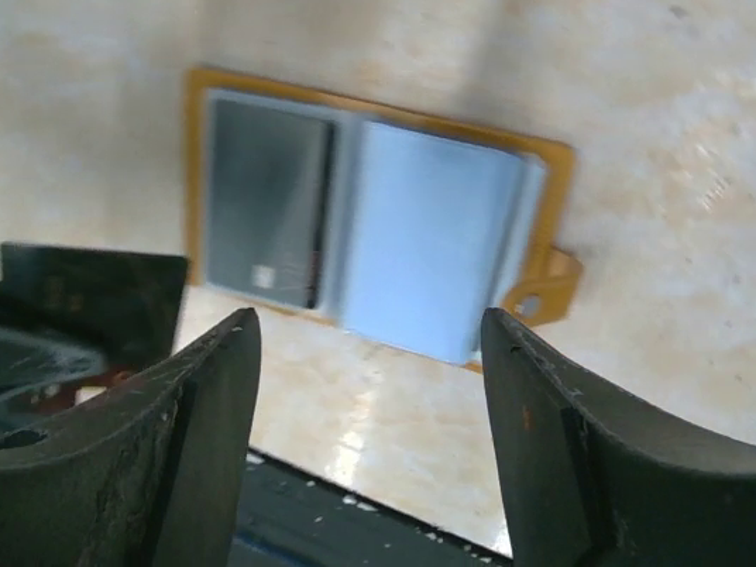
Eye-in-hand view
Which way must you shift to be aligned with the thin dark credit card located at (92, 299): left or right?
Hmm, left.
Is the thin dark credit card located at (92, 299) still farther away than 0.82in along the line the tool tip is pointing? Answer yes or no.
Yes
